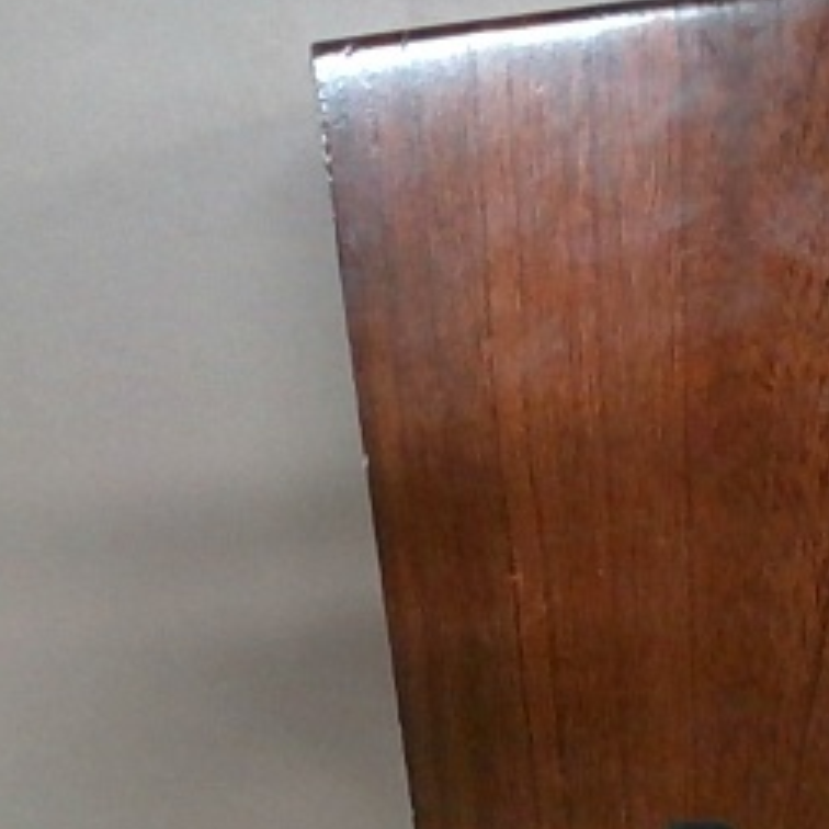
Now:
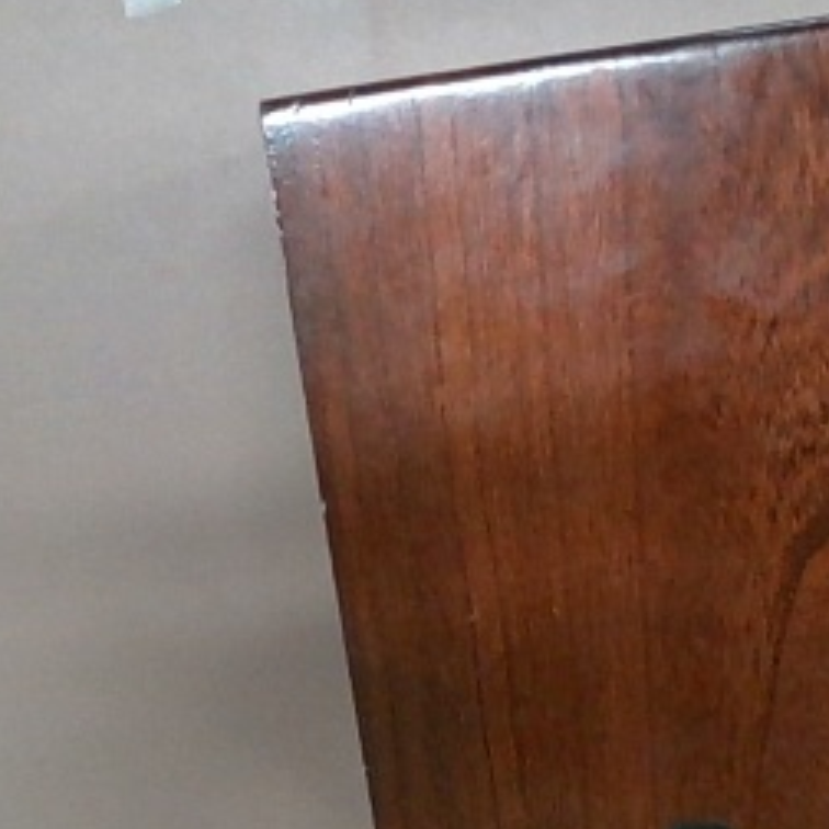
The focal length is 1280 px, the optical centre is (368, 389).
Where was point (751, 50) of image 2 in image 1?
[815, 2]
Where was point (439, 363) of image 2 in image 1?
[488, 315]
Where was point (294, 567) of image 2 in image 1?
[318, 536]
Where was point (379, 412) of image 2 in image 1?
[426, 365]
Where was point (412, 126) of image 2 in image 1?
[467, 72]
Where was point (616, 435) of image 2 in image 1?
[667, 394]
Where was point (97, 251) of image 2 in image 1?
[126, 212]
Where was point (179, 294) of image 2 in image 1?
[208, 257]
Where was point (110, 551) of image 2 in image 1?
[132, 516]
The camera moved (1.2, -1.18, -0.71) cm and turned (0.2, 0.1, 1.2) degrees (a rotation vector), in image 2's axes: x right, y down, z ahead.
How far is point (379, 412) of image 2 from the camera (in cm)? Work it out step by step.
Same point in image 1: (426, 365)
Lens distortion: small
Without the rotation = (426, 365) rotated by (-0.2, -0.1, -1.2) degrees = (423, 368)
Disparity in x = 423 - 379 = 44 px
Pixels from centre = 423 - 368 = 55 px
Depth = (focal length · move right - pixels from centre · move ahead) / disparity = (1280 · 1.2 - 55 · (-0.71)) / 44 = (1536 - (-39.05)) / 44 = 1575.05 / 44 = 35.8 cm
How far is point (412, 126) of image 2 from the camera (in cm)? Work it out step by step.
Same point in image 1: (467, 72)
Lens distortion: small
Without the rotation = (467, 72) rotated by (-0.2, -0.1, -1.2) degrees = (458, 75)
Disparity in y = 75 - 126 = -51 px
Pixels from centre = 75 - 389 = -314 px
Depth = (focal length · move down - pixels from centre · move ahead) / disparity = (1280 · (-1.18) - (-314) · (-0.71)) / (-51) = (-1510.4 - 222.94) / (-51) = -1733.34 / (-51) = 34.0 cm
